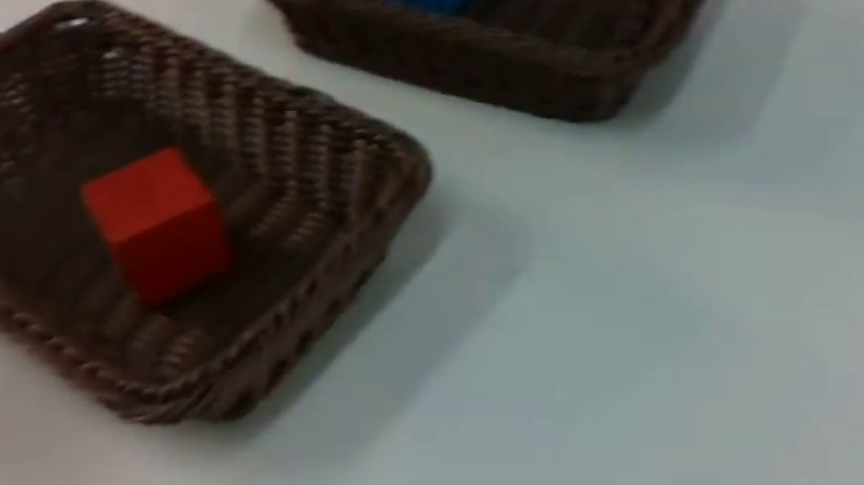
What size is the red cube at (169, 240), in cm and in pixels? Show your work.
Actual span ≈ 6.9 cm
Edges: (130, 163), (193, 288)
Apparent span = √((193 - 130)² + (288 - 163)²) = 140 px
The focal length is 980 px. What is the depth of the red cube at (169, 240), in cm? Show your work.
Distance from the camera = focal length × actual span / apparent span = 980 × 6.9 / 140 = 48.3 cm
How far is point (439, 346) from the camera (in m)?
0.49
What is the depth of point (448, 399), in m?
0.47
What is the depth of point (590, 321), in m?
0.49
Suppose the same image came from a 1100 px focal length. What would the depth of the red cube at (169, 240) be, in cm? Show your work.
Distance from the camera = focal length × actual span / apparent span = 1100 × 6.9 / 140 = 54.2 cm
